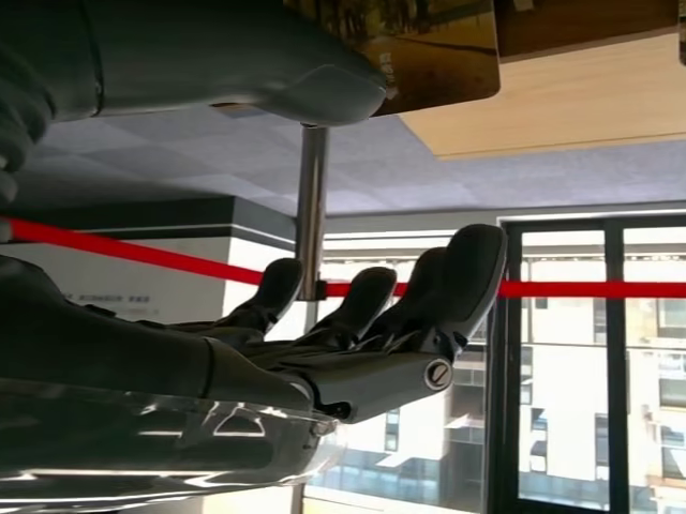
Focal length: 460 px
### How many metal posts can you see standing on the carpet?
I can see one metal post.

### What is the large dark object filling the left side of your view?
It is a robotic hand with jointed fingers.

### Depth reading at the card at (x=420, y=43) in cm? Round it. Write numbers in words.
eleven centimetres

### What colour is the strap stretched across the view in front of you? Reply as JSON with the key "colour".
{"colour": "red"}

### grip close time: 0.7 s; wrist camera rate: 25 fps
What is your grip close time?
0.7 s

